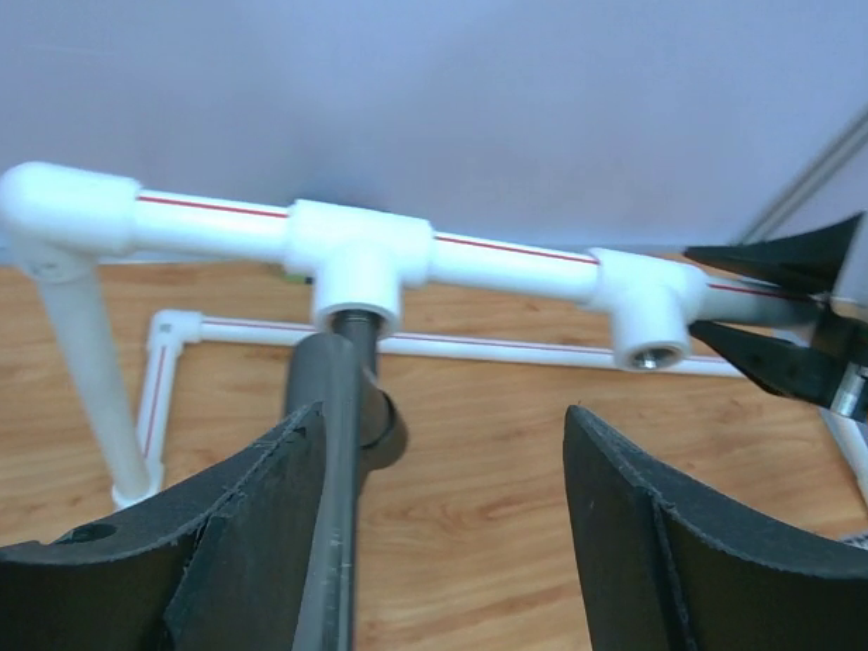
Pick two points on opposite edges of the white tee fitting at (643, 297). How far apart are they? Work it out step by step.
True size: about 5.8 cm
Endpoints: (631, 369), (650, 257)
Size in the image = sqrt((650 - 631)^2 + (369 - 257)^2) = 114 px
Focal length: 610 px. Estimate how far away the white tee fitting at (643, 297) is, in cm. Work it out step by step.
Distance from the camera = focal length * true size / size in the image = 610 * 5.8 / 114 = 31.0 cm
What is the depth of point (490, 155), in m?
0.725
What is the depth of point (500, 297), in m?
0.812
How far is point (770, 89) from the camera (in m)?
0.753
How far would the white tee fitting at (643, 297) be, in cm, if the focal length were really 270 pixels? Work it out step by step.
Distance from the camera = focal length * true size / size in the image = 270 * 5.8 / 114 = 13.7 cm
